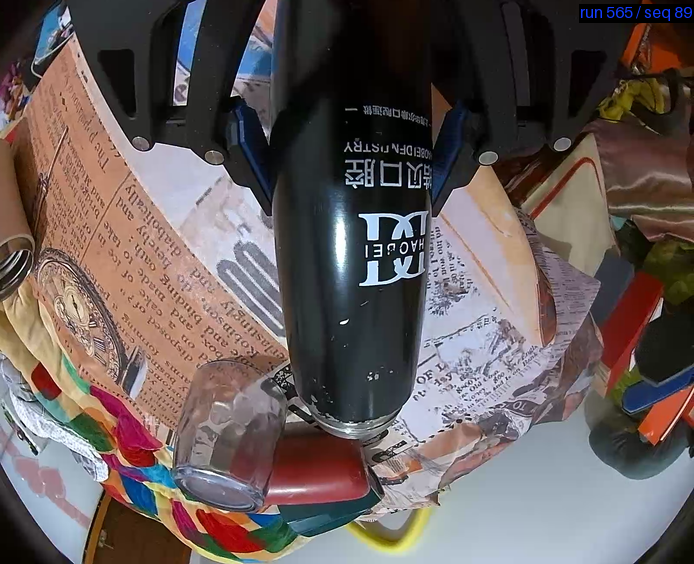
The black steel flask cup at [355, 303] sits 9 centimetres from the camera.
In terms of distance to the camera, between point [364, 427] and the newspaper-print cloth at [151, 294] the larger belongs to the newspaper-print cloth at [151, 294].
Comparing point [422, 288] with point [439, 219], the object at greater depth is point [439, 219].
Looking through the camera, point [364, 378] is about 10 centimetres away.
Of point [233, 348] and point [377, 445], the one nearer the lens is point [233, 348].
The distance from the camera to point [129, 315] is 14 centimetres.
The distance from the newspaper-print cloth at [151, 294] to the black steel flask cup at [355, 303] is 14 centimetres.
